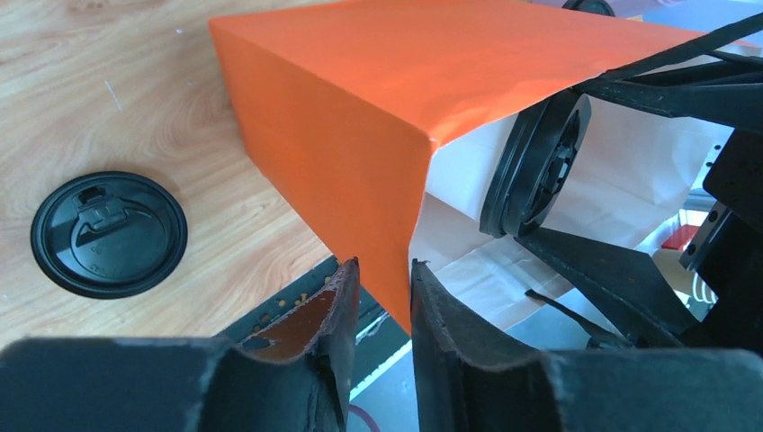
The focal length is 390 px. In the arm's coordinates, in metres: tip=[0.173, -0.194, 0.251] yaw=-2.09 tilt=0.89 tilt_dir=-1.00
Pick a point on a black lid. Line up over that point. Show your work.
Black lid: at (110, 227)
Spot straight below the gripper: (380, 263)
Offset right in the picture: about -0.108 m
Offset up in the picture: about -0.009 m (measured parallel to the ground, though from here the point appears above the landing spot)
Picture right, in the arm's axes = (cos(yaw), sin(yaw)) = (cos(-2.09), sin(-2.09)) = (-0.496, -0.868)
Picture up, in the arm's axes = (-sin(yaw), cos(yaw)) = (0.868, -0.496)
Move = offset right * picture right + offset up * picture up = -0.108 * (-0.496, -0.868) + (-0.009) * (0.868, -0.496) = (0.046, 0.098) m
New position = tip + move = (0.173, -0.194) + (0.046, 0.098) = (0.219, -0.096) m
Length of the move = sqrt(0.046^2 + 0.098^2) = 0.108 m
Lined up to begin with (within 0.02 m)? 0.108 >= 0.02, so no
